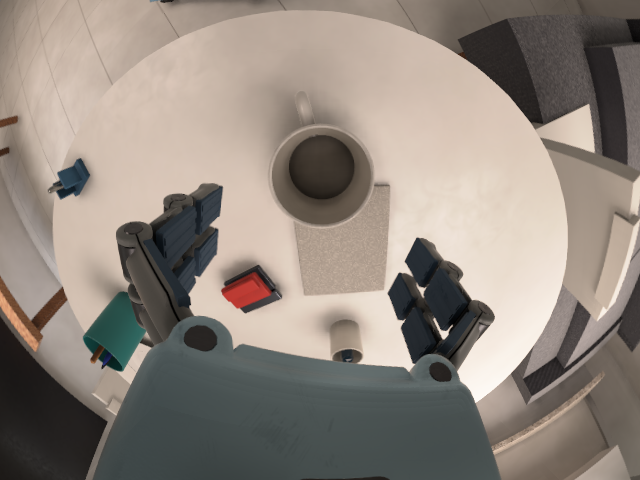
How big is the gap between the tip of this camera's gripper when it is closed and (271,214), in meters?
0.166

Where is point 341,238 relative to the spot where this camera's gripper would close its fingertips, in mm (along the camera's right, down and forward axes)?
(31, -5, 161)

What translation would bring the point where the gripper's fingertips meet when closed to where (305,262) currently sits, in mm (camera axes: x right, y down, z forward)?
(-16, 27, 178)

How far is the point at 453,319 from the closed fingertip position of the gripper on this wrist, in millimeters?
90

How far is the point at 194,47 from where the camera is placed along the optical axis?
197 millimetres

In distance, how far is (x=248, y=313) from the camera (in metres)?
0.383

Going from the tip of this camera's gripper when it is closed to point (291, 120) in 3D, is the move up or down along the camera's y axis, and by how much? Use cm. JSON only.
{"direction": "up", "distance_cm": 13.6}

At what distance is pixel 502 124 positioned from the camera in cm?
23.5

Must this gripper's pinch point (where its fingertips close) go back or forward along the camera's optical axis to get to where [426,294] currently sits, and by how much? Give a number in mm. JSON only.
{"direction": "back", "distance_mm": 29}

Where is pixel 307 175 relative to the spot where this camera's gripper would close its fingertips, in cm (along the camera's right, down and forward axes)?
(-1.0, -7.6, 11.9)

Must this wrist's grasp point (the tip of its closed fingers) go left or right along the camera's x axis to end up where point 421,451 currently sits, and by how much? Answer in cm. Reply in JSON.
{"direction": "right", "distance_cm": 2.4}

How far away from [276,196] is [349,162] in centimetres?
11.1

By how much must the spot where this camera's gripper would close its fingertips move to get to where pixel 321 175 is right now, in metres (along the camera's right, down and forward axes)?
(0.005, -0.076, 0.119)

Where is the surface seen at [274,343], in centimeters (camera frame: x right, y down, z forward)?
(-8.4, 19.2, 41.9)

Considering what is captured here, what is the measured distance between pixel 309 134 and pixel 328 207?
0.075 meters

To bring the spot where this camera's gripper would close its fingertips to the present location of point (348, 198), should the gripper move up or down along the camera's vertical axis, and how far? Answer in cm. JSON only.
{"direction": "up", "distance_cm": 4.4}

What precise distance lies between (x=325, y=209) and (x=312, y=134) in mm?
77

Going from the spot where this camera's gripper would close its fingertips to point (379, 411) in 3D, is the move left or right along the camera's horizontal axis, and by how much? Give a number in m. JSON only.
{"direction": "right", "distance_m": 0.016}

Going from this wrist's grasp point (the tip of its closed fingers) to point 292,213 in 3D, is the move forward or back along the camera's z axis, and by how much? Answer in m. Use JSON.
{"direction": "forward", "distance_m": 0.052}

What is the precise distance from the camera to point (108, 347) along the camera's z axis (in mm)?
272
